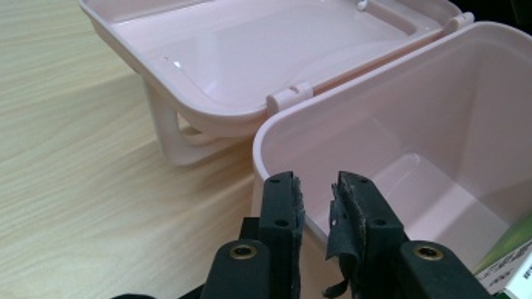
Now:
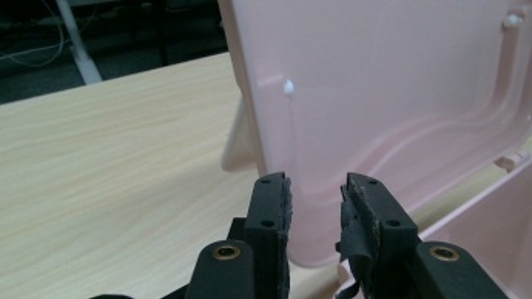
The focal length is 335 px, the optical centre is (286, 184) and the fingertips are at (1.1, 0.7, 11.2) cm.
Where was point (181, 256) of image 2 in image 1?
[114, 163]
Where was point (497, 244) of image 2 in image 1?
[440, 133]
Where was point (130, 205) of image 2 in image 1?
[53, 114]
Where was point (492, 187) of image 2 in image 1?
[426, 47]
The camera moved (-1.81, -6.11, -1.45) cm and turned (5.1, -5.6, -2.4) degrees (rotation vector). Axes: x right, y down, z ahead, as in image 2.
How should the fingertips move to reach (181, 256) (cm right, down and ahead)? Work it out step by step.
Match in image 1: (114, 163)
Lens distortion: small
Corrected for the turn = (114, 163) rotated by (-5.1, 5.6, 2.4) degrees = (154, 187)
Shift in y = 187 - 256 = -69 px
Pixels from centre = 187 - 184 = 3 px
Depth = (focal length * move down - pixels from centre * move ahead) / shift = (335 * (-6.11) - 3 * (-1.45)) / (-69) = (-2046.85 - (-4.35)) / (-69) = -2042.5 / (-69) = 29.6 cm
Right of the camera = (x - centre x) * depth / focal length = (181 - 286) * 29.6 / 335 = -9.3 cm
Down from the camera = (y - centre y) * depth / focal length = (256 - 184) * 29.6 / 335 = 6.4 cm
Offset = (right, down, depth) - fingertips = (-9.3, 6.4, 29.6) - (1.1, 0.7, 11.2) = (-10.4, 5.7, 18.4) cm
Between the fingers? no
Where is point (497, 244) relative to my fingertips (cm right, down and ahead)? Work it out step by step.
Match in image 1: (440, 133)
Lens distortion: small
Corrected for the turn = (440, 133) rotated by (-5.1, 5.6, 2.4) degrees = (482, 169)
Shift in y = 169 - 244 = -75 px
Pixels from centre = 169 - 184 = -15 px
Depth = (focal length * move down - pixels from centre * move ahead) / shift = (335 * (-6.11) - (-15) * (-1.45)) / (-75) = (-2046.85 - 21.75) / (-75) = -2068.6 / (-75) = 27.6 cm
Right of the camera = (x - centre x) * depth / focal length = (497 - 286) * 27.6 / 335 = 17.4 cm
Down from the camera = (y - centre y) * depth / focal length = (244 - 184) * 27.6 / 335 = 4.9 cm
Offset = (right, down, depth) - fingertips = (17.4, 4.9, 27.6) - (1.1, 0.7, 11.2) = (16.3, 4.2, 16.4) cm
Between the fingers? no
